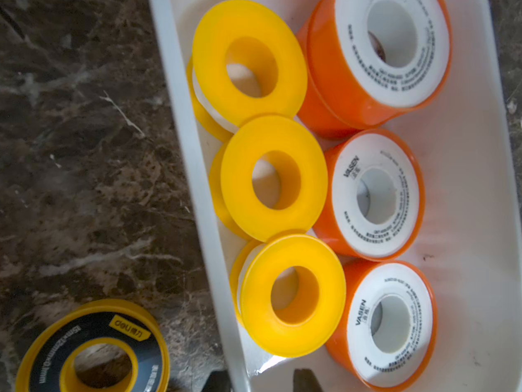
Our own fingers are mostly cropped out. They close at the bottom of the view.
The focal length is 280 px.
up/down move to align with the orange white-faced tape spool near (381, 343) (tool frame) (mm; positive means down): 46
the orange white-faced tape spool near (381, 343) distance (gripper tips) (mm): 102
